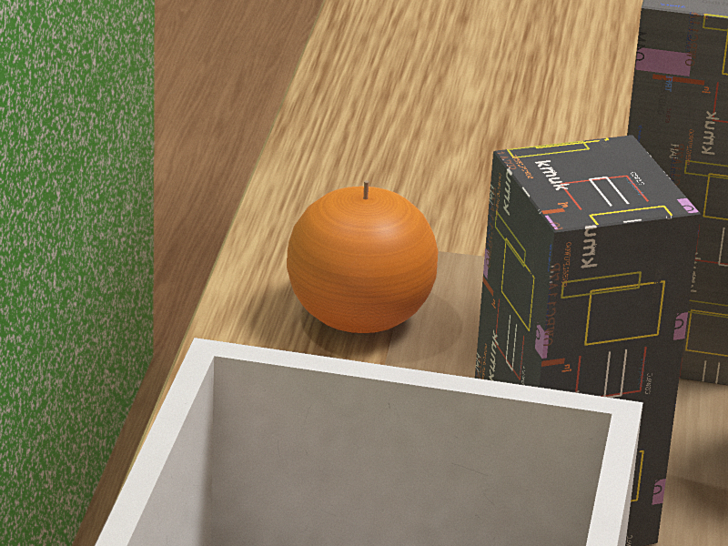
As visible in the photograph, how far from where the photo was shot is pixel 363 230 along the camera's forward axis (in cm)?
131.3

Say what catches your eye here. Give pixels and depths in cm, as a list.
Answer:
- box (591,288): 111.5 cm

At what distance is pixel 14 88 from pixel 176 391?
866 millimetres

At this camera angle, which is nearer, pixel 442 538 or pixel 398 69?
pixel 442 538

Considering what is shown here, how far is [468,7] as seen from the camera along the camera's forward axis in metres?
1.718

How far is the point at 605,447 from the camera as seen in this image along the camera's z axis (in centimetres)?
106.3

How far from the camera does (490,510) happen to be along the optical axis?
1.122m

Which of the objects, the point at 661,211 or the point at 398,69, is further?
the point at 398,69

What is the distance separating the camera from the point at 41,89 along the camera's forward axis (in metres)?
1.991

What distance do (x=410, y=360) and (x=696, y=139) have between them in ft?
0.643

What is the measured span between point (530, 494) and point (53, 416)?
3.634 feet

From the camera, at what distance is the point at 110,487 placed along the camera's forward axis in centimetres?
238.4

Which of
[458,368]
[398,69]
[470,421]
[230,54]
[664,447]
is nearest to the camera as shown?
[470,421]

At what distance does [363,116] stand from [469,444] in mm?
500

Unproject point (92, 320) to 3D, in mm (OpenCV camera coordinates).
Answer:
(-245, 43, 2276)

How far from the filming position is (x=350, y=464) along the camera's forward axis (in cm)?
112.5

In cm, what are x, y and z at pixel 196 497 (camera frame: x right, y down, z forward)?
(-7.4, 9.9, 111.3)

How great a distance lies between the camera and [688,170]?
1268mm
